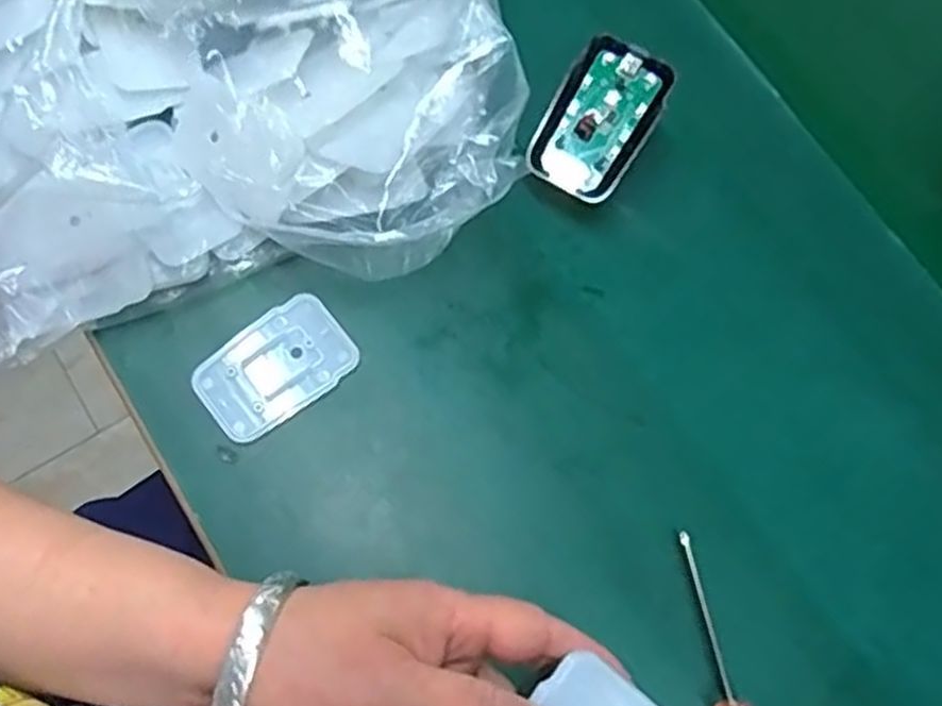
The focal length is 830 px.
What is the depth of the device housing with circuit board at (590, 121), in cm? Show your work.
Endpoints: (641, 49), (558, 191)
Real size ≈ 7.5 cm
Size in the image = √((641 - 558)² + (191 - 49)²) = 164 px
Depth = focal length · real size / size in the image = 830 · 7.5 / 164 = 38.0 cm
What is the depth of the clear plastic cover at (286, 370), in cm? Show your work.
Endpoints: (209, 414), (337, 321)
Real size ≈ 7.2 cm
Size in the image = √((337 - 209)² + (414 - 321)²) = 158 px
Depth = focal length · real size / size in the image = 830 · 7.2 / 158 = 37.8 cm
